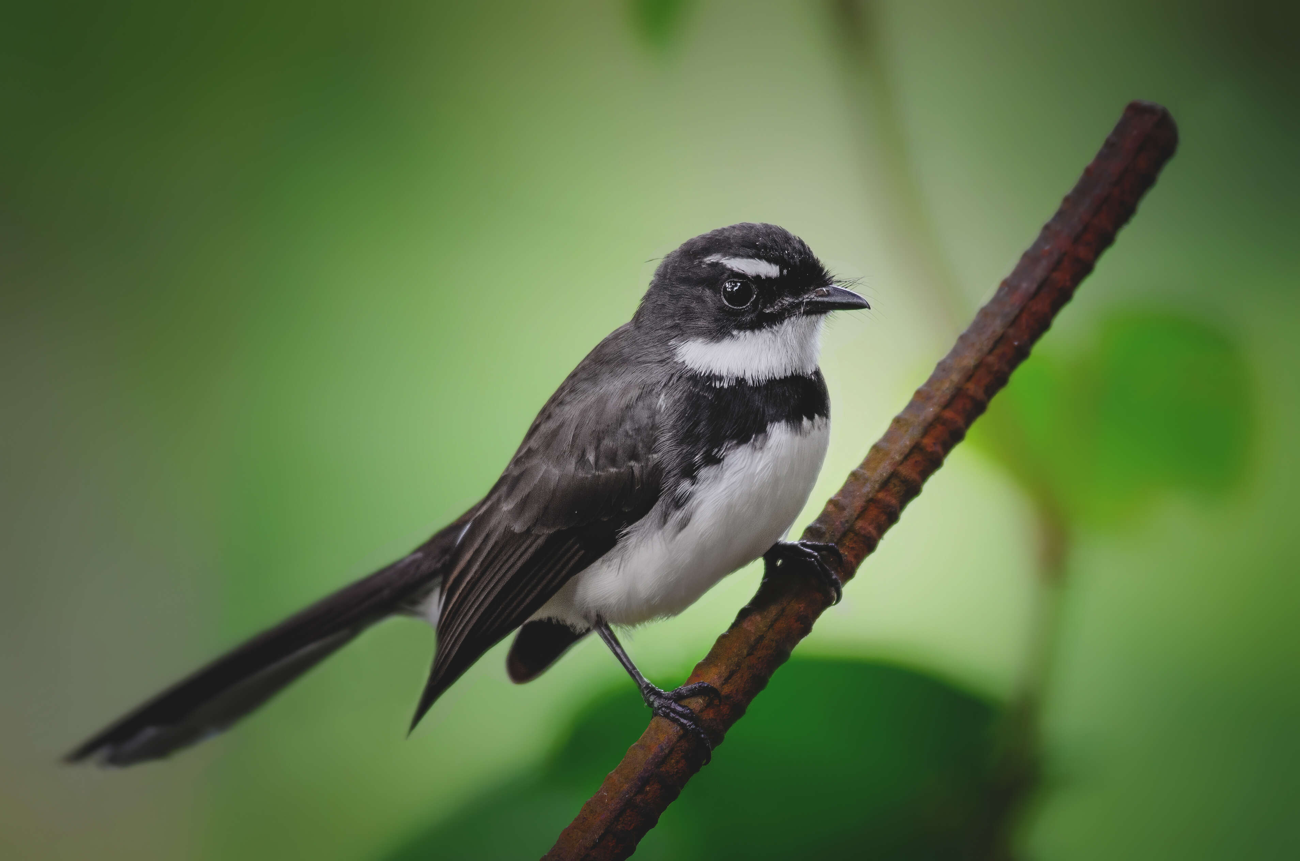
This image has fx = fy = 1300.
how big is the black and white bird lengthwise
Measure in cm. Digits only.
17.9

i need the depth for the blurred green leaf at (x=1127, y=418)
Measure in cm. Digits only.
29.9

